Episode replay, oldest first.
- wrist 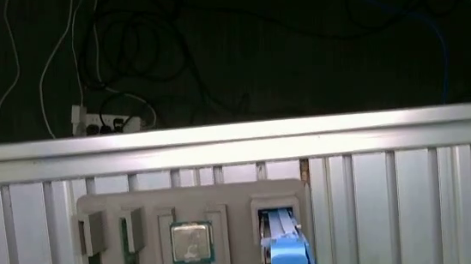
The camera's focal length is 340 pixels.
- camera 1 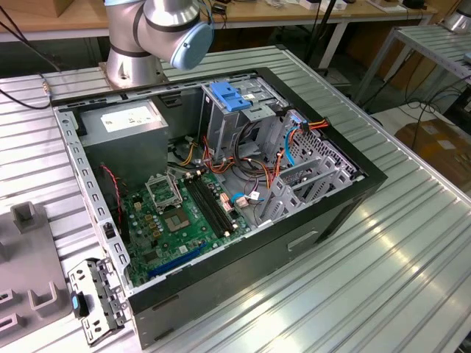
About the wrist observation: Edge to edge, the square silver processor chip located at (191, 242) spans thirty-five millimetres.
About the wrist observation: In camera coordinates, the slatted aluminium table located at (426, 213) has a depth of three hundred seventeen millimetres.
